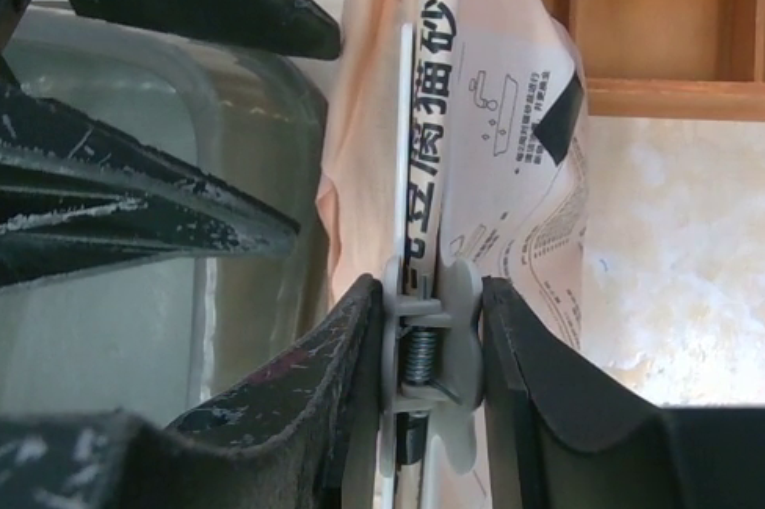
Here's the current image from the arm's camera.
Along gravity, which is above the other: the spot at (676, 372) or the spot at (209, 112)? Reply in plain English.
The one that's higher is the spot at (209, 112).
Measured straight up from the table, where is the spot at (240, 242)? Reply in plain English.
Measured up from the table, the spot at (240, 242) is at 21.4 cm.
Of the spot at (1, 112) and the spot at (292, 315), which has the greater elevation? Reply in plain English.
The one that's higher is the spot at (1, 112).
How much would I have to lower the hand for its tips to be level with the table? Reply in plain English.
To bring its tips level with the table, the hand must descend 21.3 cm.
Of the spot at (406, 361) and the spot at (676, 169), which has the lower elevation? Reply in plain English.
The one that's lower is the spot at (676, 169).
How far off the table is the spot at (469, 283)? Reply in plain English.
Measured up from the table, the spot at (469, 283) is at 21.7 cm.
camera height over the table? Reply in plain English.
The lens's height over the table is 36.1 cm.
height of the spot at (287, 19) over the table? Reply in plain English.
The spot at (287, 19) is 18.9 cm above the table.
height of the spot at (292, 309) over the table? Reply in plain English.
Measured up from the table, the spot at (292, 309) is at 6.9 cm.
